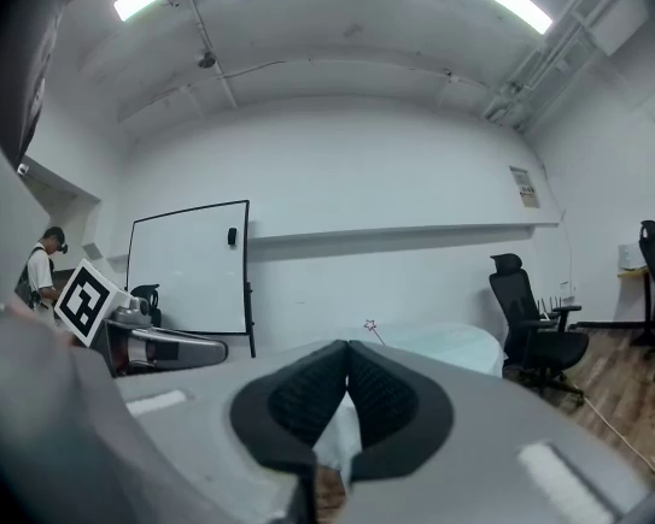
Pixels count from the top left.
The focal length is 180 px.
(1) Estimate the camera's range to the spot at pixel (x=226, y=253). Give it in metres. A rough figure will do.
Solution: 1.19
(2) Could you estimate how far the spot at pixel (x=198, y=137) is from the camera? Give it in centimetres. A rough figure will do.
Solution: 155
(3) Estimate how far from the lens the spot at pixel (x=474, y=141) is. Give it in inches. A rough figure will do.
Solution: 58
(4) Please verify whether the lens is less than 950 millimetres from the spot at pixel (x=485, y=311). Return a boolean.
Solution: false
